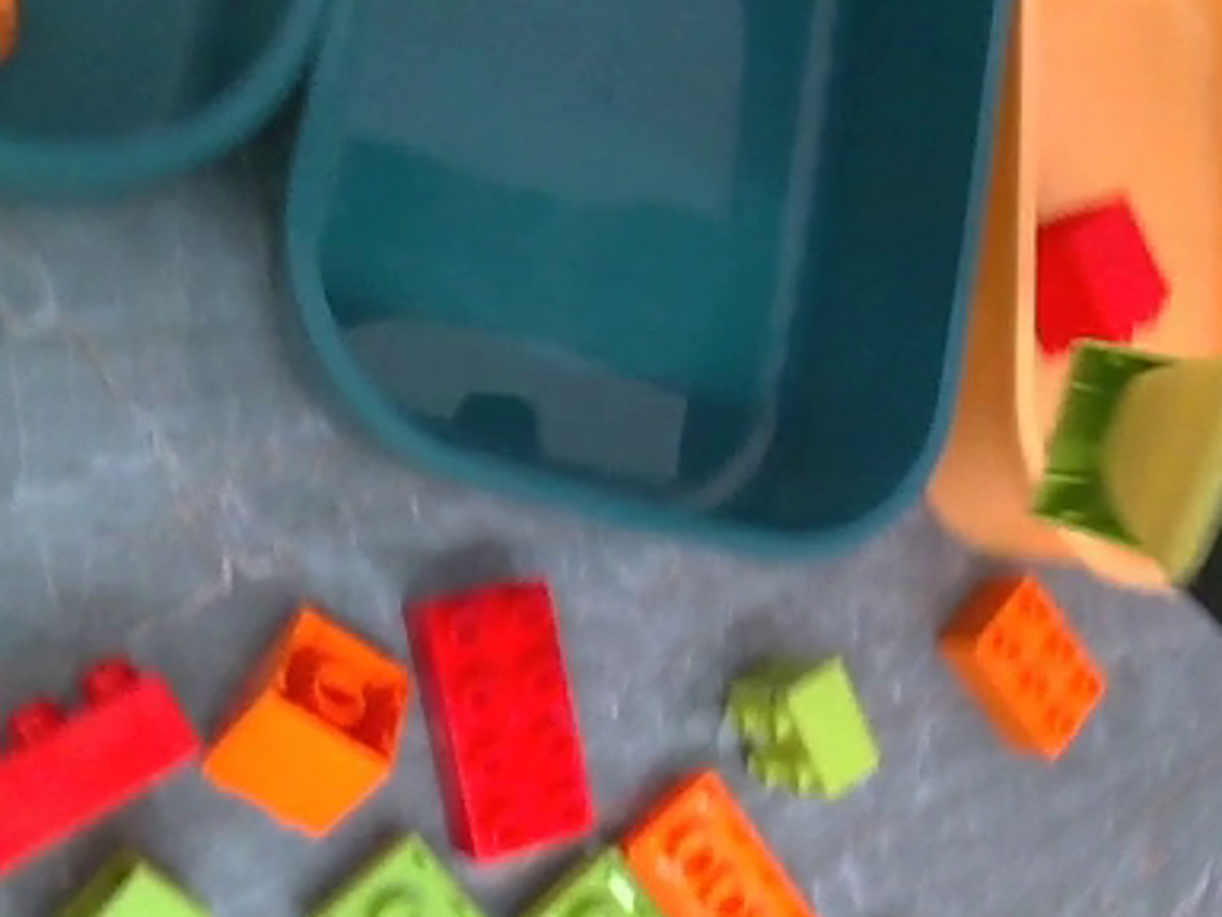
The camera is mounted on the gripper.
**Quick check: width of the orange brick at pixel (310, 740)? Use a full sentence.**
The breadth of the orange brick at pixel (310, 740) is about 3.4cm.

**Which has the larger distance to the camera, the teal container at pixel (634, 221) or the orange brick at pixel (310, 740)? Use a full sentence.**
For the teal container at pixel (634, 221) versus the orange brick at pixel (310, 740), the deeper object is the teal container.

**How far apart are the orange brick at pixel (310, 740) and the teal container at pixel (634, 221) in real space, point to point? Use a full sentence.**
The segment joining the orange brick at pixel (310, 740) and the teal container at pixel (634, 221) has a length of 16.3cm.

